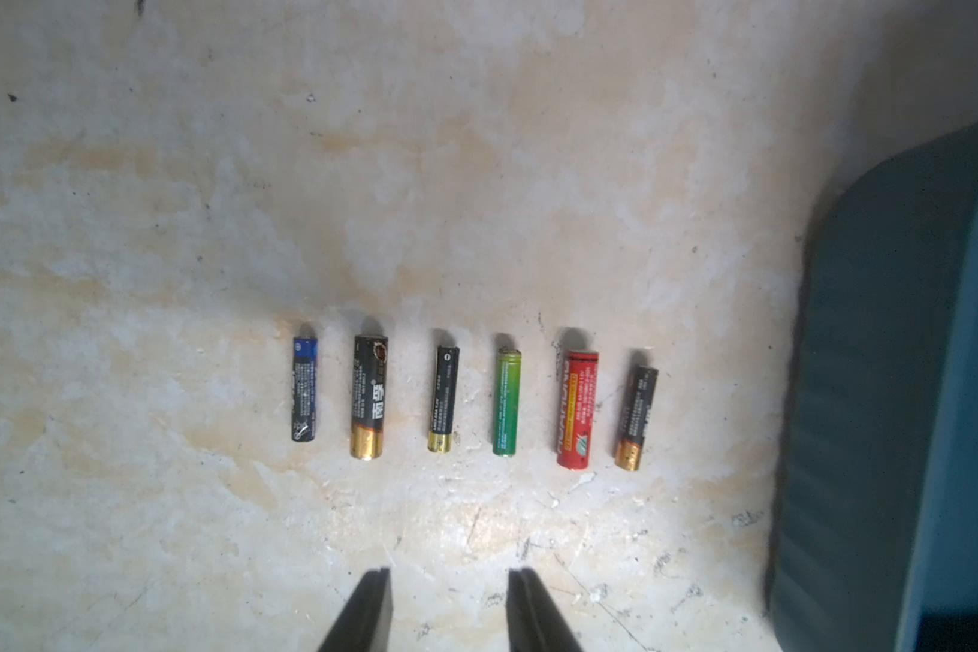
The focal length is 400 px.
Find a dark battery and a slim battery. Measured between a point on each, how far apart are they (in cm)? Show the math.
Dark battery: at (368, 408), depth: about 16.5 cm
Slim battery: at (447, 353), depth: about 16.6 cm
Gap across the image: about 3.9 cm
Depth gap = 16.6 - 16.5 = 0.1 cm
Total distance = sqrt(gap across the image^2 + depth gap^2) = sqrt(3.9^2 + 0.1^2) = 3.9 cm
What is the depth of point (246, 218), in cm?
16.7
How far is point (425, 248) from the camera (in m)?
0.170
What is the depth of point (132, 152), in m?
0.163
